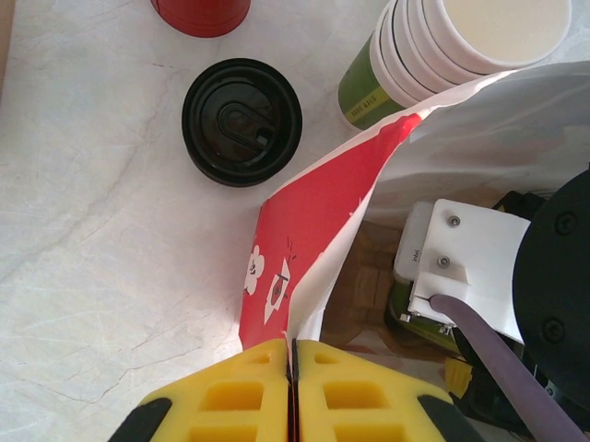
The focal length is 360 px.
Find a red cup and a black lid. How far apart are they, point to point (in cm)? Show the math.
Red cup: at (195, 17), depth: about 29.6 cm
Black lid: at (242, 120), depth: about 28.1 cm
Gap in the image plane: about 9.8 cm
Depth gap = 29.6 - 28.1 = 1.5 cm
Straight-line distance = sqrt(gap in the image plane^2 + depth gap^2) = sqrt(9.8^2 + 1.5^2) = 9.9 cm
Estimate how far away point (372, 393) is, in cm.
6.8
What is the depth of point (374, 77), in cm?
25.8
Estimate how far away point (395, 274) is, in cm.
17.2
